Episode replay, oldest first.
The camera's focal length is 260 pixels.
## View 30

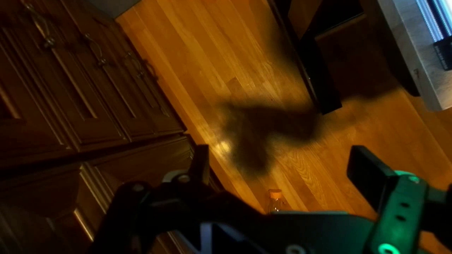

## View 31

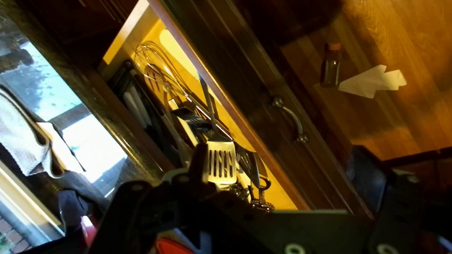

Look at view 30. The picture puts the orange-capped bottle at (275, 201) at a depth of 41.9in.
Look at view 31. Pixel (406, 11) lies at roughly 35.9in from the camera.
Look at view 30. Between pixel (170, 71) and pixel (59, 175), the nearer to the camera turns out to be pixel (59, 175).
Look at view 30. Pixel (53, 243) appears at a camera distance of 10.9in.
